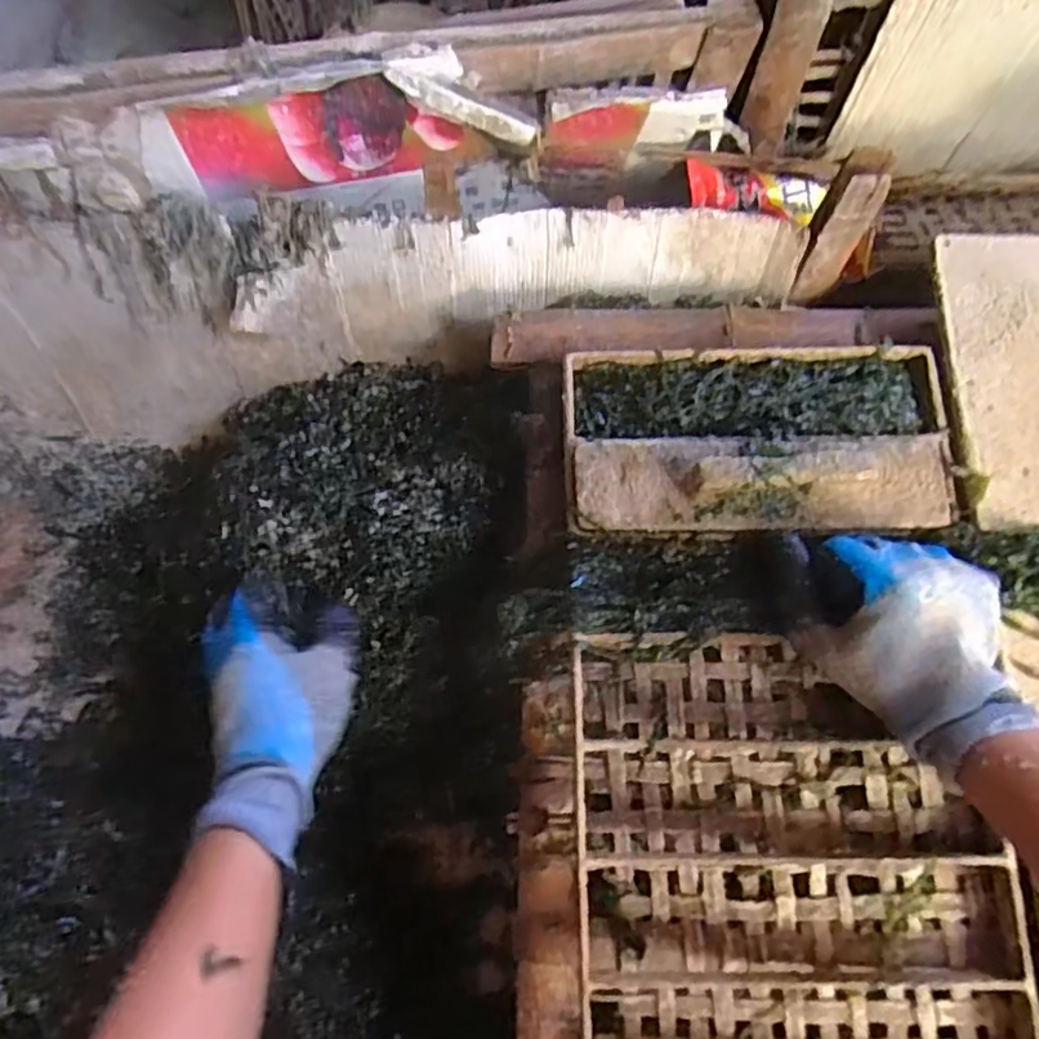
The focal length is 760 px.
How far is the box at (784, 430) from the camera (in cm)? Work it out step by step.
Opposite edges: (567, 444), (949, 437)
Real size ≈ 23.0 cm
Size in pixels = √((949 - 567)² + (444 - 437)²) = 382 px
Depth = focal length × real size / size in pixels = 760 × 23.0 / 382 = 45.8 cm
